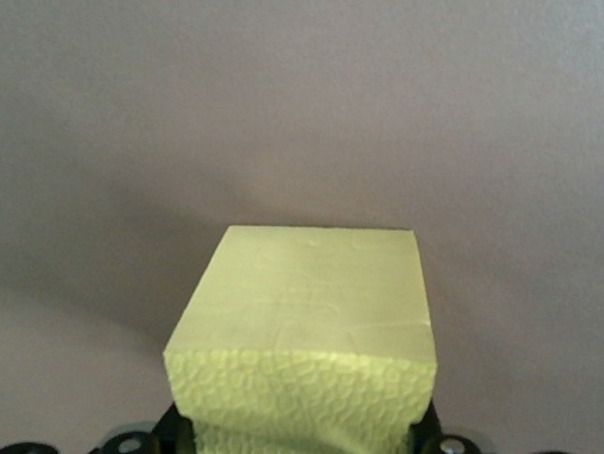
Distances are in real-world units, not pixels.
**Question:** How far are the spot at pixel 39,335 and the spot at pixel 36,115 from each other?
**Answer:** 8.3 centimeters

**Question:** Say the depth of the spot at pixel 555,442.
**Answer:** 19.9 centimeters

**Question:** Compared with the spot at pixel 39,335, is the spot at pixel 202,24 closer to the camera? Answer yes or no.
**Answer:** yes

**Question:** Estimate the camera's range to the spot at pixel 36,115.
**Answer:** 16.8 centimeters

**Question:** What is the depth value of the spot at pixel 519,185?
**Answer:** 15.9 centimeters

